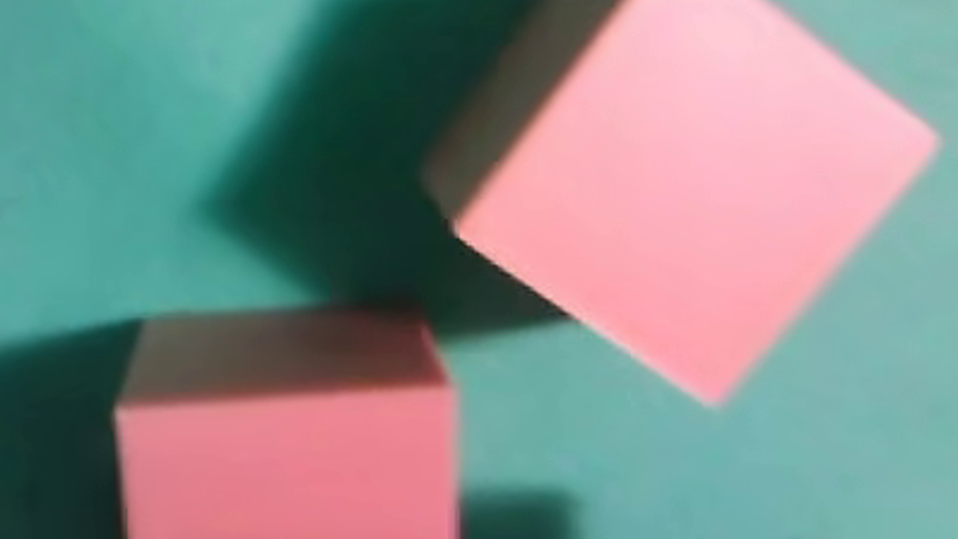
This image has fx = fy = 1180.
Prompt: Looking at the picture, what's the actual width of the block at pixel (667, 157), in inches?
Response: 1.5 inches

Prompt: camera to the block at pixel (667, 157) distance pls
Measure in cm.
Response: 10.4 centimeters

